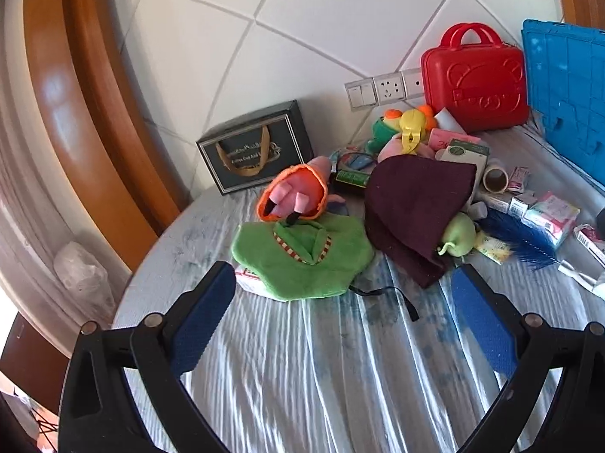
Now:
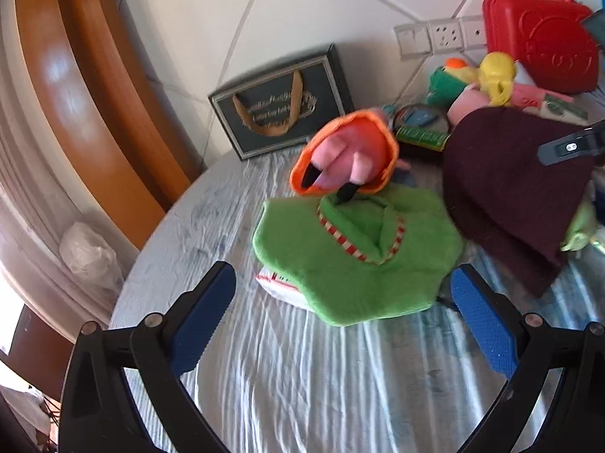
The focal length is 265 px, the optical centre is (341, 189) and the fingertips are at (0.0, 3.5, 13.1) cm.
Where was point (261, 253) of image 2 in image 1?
[237, 255]
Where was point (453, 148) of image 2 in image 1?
[368, 186]
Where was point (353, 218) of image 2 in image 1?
[296, 235]
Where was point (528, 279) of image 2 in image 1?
[417, 276]
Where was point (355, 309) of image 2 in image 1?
[294, 291]
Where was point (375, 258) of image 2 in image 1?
[308, 261]
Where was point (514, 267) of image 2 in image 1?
[407, 268]
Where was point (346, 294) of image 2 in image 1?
[289, 282]
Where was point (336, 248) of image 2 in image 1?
[284, 253]
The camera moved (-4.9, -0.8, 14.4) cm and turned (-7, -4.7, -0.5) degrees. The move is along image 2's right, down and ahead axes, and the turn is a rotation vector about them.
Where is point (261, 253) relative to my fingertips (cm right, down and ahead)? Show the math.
Match in image 1: (237, 255)
Lens distortion: too large to triangulate
Depth ≈ 22.5 cm
Right of the camera ≈ -7.1 cm
Down from the camera ≈ 5.7 cm
From the fingertips = (right, down, depth) - fingertips = (-7.1, 5.7, 22.5) - (0.0, 3.5, 13.1) = (-7.1, 2.2, 9.4) cm
Is that point where the fingertips would close? no
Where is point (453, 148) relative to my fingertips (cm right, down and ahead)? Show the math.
Match in image 1: (368, 186)
Lens distortion: too large to triangulate
Depth ≈ 28.8 cm
Right of the camera ≈ 13.2 cm
Down from the camera ≈ -4.8 cm
From the fingertips = (right, down, depth) - fingertips = (13.2, -4.8, 28.8) - (0.0, 3.5, 13.1) = (13.2, -8.3, 15.7) cm
Is that point where the fingertips would close? no
